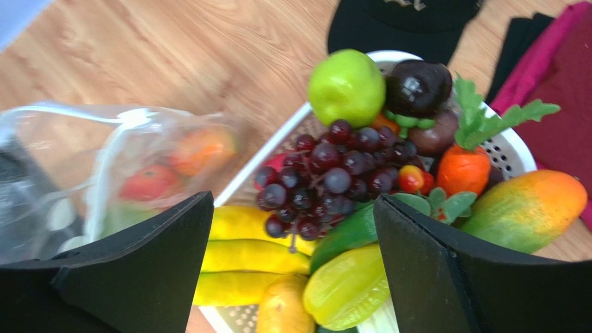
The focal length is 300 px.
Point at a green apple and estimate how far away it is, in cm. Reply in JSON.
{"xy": [346, 83], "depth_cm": 25.4}
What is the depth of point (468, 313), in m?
0.069
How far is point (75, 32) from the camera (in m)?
0.465
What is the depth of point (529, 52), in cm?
36.2
